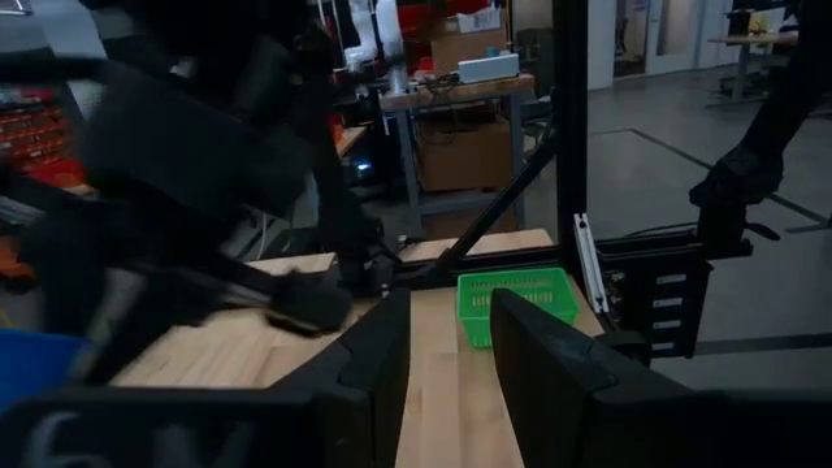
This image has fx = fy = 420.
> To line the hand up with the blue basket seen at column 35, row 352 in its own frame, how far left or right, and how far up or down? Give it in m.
left 0.149 m, then down 0.036 m
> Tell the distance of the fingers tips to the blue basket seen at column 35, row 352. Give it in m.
0.157 m
